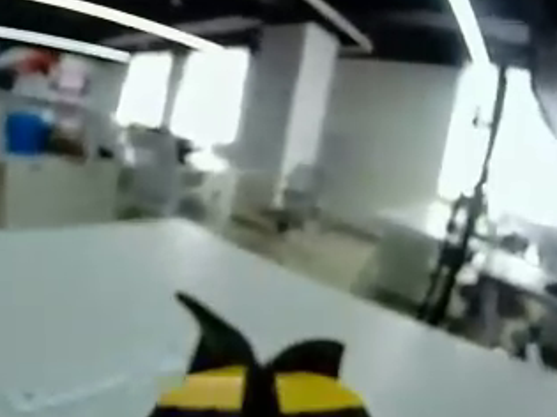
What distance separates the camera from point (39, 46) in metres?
5.655

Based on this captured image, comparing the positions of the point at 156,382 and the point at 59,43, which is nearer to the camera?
the point at 156,382

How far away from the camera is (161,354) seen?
480 mm

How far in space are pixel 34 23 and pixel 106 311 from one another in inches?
267.65

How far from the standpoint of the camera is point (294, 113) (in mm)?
4327

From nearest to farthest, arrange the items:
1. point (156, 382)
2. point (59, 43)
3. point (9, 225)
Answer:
point (156, 382)
point (9, 225)
point (59, 43)

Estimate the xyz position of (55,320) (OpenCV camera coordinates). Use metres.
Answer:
(-0.332, 0.169, 0.476)

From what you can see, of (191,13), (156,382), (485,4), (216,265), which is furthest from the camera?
(191,13)

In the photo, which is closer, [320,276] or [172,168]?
[172,168]

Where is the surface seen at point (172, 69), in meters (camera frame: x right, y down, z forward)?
(-1.825, -2.429, 6.074)

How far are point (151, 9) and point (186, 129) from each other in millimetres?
2096

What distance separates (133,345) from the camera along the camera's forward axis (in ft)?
1.579

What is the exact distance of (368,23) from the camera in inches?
162.01

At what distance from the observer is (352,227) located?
508.4 cm

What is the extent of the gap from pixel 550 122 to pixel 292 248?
3176mm

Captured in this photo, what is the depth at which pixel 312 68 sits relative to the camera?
438.1 cm

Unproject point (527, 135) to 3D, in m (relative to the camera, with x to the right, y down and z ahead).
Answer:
(3.009, -0.877, 3.747)

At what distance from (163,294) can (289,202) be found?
3341mm

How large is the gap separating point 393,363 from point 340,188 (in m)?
4.572

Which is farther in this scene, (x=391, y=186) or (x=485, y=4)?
(x=391, y=186)

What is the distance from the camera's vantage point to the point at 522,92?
147.27 inches

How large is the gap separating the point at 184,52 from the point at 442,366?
20.985 ft

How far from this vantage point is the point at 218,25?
5.040 meters
